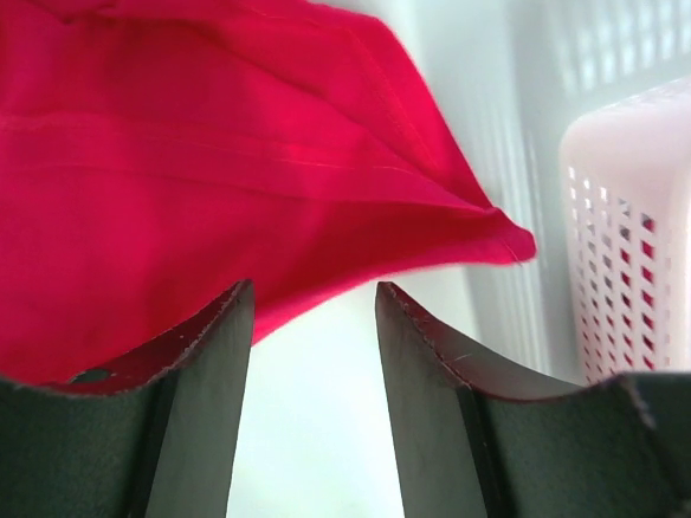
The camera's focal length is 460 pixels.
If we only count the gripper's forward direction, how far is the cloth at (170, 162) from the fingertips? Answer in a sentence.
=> The forward offset of the cloth at (170, 162) from the gripper's fingertips along the gripper's axis is 6.1 centimetres.
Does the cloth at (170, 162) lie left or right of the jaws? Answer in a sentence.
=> The side of the gripper that the cloth at (170, 162) is on is the left.
